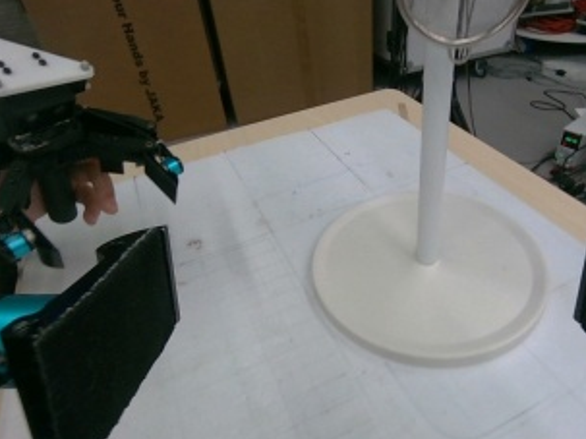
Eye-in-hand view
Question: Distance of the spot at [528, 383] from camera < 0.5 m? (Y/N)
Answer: Y

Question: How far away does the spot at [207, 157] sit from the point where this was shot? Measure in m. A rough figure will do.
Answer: About 0.63 m from the camera.

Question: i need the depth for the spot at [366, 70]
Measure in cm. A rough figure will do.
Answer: About 212 cm from the camera.

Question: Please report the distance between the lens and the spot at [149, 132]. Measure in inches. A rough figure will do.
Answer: 14 in, roughly.

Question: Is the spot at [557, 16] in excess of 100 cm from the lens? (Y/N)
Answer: Y

